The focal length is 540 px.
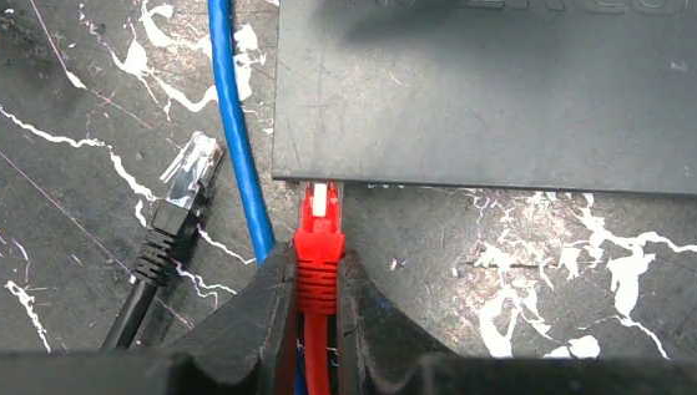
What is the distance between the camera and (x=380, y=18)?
5.70 inches

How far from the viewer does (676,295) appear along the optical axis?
157mm

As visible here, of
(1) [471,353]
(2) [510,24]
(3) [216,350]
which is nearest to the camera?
(3) [216,350]

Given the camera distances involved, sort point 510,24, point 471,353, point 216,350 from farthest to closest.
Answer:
point 471,353, point 510,24, point 216,350

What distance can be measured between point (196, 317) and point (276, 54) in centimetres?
8.1

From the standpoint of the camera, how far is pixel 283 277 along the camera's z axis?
0.384ft

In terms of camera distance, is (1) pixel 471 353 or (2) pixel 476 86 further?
(1) pixel 471 353

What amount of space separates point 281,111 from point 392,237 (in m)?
0.048

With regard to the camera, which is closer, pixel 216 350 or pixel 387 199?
pixel 216 350

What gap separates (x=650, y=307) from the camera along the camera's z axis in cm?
15.7

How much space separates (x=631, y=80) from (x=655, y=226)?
0.149 ft

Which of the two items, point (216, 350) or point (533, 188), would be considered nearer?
point (216, 350)

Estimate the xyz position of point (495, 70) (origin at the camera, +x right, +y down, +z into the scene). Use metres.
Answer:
(0.038, -0.033, 0.140)

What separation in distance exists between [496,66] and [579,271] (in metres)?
0.064

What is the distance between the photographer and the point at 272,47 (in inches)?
6.20

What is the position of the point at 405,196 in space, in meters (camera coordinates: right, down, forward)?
(0.016, 0.000, 0.158)

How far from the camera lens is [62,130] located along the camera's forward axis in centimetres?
15.8

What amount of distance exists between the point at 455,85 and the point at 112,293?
11.5 centimetres

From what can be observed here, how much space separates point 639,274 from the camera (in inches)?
6.19

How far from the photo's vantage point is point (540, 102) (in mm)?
139

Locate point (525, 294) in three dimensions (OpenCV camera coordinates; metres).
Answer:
(0.051, 0.028, 0.157)

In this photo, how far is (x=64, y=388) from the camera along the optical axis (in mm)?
32
